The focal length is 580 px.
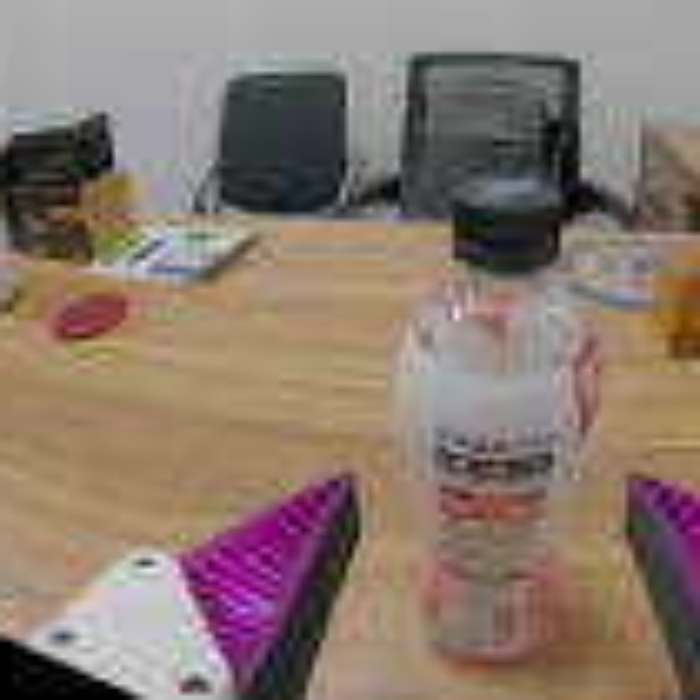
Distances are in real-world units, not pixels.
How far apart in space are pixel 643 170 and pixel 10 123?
2410mm

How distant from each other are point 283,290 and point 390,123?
129.0cm

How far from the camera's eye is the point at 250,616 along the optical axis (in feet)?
0.339

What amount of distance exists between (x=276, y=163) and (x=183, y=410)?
4.058ft

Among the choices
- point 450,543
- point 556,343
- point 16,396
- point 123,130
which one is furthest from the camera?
point 123,130

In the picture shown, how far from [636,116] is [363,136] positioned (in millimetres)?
849

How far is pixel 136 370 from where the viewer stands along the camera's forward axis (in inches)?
18.75

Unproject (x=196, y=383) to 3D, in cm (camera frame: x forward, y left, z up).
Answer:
(45.5, 12.3, -2.9)

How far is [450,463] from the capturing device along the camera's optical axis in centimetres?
16.8

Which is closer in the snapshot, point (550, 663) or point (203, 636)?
point (203, 636)

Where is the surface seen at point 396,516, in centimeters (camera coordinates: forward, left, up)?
(32.8, -2.3, -9.6)

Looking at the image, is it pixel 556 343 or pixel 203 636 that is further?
pixel 556 343

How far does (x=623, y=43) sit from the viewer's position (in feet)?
4.514

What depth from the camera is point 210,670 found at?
8.1 cm

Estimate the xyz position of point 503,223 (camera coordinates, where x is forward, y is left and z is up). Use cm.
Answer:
(14.4, -3.9, 3.3)

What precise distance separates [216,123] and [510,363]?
6.212ft

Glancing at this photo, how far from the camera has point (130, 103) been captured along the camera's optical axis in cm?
185.9

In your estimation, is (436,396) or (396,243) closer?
(436,396)

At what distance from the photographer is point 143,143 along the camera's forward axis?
1.927 meters

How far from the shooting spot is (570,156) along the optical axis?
1.199 m

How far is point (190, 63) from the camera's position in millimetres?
1734

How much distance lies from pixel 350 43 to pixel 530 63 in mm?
620

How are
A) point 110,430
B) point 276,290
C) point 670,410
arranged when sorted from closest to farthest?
point 670,410, point 110,430, point 276,290
